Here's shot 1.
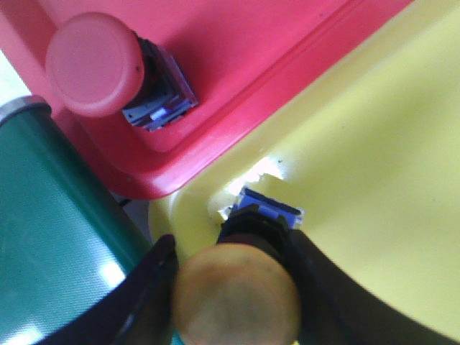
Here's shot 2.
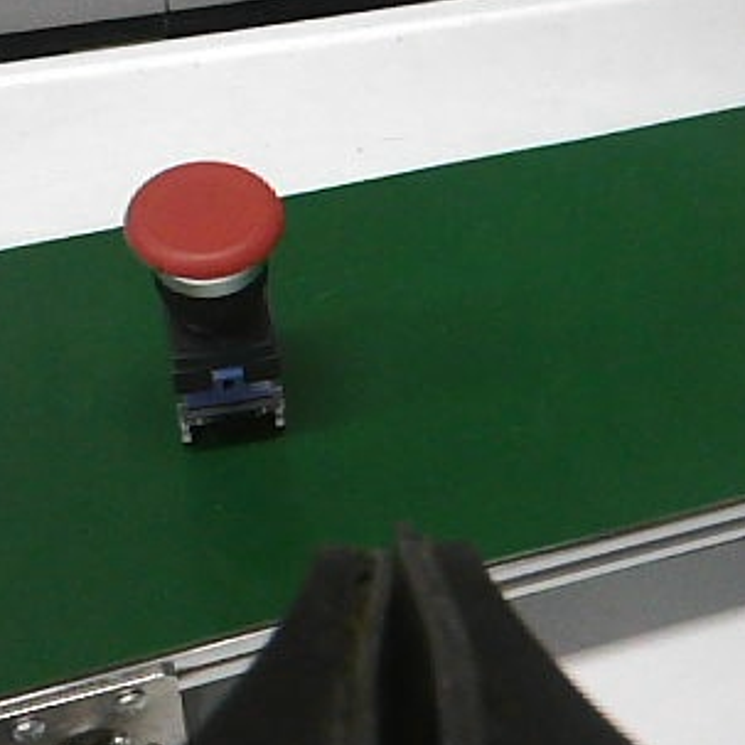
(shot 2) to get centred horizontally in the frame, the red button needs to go right.
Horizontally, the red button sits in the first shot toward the left.
